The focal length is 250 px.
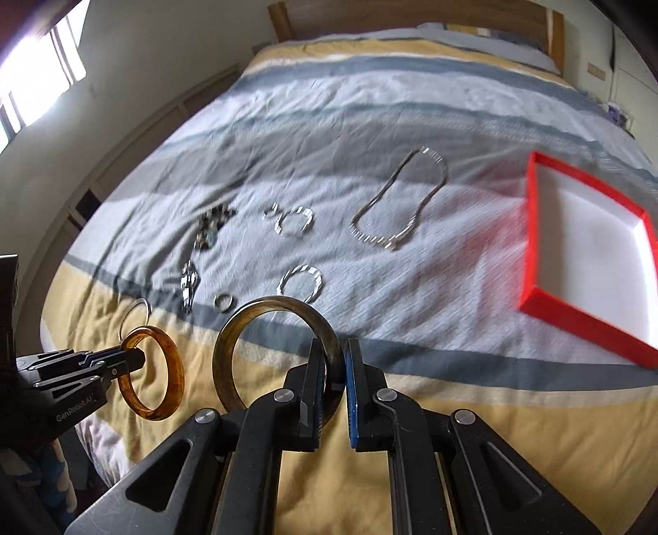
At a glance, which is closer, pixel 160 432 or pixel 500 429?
pixel 500 429

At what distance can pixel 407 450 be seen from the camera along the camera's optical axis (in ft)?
0.164

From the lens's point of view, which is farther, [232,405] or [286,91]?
[286,91]

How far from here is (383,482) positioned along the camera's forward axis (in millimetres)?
120

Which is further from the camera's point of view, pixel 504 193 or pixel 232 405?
pixel 504 193

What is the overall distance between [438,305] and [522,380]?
90 mm

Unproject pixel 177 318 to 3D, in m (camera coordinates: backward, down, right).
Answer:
(-0.227, 0.039, -0.164)

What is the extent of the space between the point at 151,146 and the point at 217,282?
145.1cm

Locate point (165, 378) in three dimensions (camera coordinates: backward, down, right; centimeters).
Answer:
(-18.9, 9.3, -16.2)

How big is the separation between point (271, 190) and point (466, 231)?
230 mm

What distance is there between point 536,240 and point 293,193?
25.6 cm

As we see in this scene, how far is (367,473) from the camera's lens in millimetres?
126

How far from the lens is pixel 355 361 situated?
9.8 cm

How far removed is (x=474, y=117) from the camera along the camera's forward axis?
32.2 centimetres

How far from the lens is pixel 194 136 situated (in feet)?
1.792

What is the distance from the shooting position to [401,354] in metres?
0.167

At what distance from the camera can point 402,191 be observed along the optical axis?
251 millimetres

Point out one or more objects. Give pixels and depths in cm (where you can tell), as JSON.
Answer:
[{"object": "dark olive-brown bangle", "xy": [230, 329]}, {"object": "twisted silver bracelet", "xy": [300, 283]}, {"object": "silver necklace", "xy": [401, 202]}, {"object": "red tray", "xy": [530, 230], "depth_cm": 17.4}, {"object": "striped bedspread", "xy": [496, 423], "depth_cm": 12.6}]
